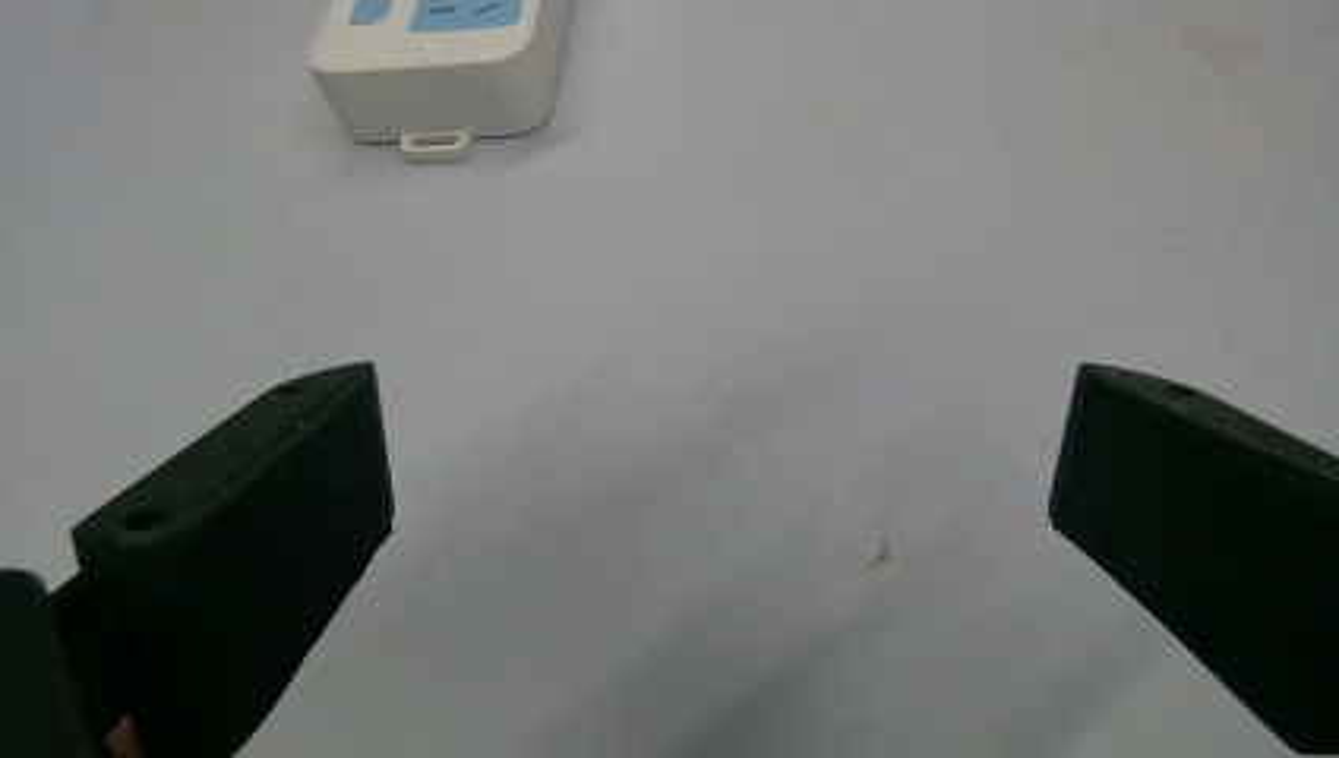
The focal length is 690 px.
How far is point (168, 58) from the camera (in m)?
0.26
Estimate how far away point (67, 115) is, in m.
0.25
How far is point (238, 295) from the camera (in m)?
0.20
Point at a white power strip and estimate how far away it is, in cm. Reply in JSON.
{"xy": [434, 71], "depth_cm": 19.8}
